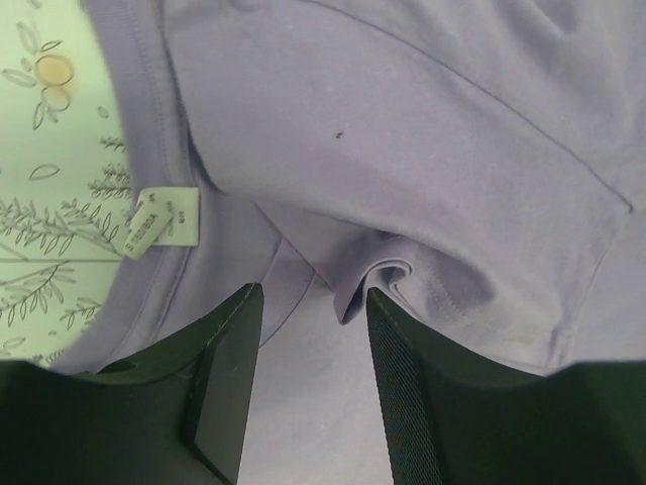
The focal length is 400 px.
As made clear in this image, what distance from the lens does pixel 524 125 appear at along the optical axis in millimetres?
180

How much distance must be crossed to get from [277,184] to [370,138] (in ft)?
0.154

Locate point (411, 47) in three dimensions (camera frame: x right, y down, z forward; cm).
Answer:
(4.1, -8.5, 16.8)

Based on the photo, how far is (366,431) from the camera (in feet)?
0.693

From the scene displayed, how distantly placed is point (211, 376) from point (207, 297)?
0.337 feet

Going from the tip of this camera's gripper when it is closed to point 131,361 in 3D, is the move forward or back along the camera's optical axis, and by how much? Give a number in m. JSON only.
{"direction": "back", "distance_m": 0.072}

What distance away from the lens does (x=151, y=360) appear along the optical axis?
7.8cm

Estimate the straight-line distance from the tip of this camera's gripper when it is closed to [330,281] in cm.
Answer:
3.8

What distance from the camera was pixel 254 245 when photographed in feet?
0.583

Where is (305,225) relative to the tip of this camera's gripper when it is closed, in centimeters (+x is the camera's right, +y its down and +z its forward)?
(-0.3, -2.7, 2.9)

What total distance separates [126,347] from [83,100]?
0.343 feet

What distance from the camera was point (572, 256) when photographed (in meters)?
0.204

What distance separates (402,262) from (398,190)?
1.37 inches

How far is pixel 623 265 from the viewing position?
21.1cm

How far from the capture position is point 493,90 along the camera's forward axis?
17.4 cm

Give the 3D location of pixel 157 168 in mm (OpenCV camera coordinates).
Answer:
(-65, -32, 162)

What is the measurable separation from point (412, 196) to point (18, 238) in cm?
16.9

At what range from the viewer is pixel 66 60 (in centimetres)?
14.8

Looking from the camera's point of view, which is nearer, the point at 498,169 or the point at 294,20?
the point at 294,20

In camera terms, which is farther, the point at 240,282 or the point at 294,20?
the point at 240,282

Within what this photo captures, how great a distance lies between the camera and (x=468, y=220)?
18.8 cm

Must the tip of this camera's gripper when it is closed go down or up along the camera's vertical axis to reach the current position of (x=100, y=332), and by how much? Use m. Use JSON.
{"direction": "down", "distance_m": 0.020}

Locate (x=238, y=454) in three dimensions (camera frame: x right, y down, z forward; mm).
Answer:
(-21, 57, 109)

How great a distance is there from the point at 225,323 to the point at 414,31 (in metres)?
0.144

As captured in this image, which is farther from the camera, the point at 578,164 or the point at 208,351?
the point at 578,164

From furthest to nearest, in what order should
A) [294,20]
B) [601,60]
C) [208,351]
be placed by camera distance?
1. [601,60]
2. [294,20]
3. [208,351]

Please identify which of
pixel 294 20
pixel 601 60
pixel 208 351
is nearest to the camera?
pixel 208 351
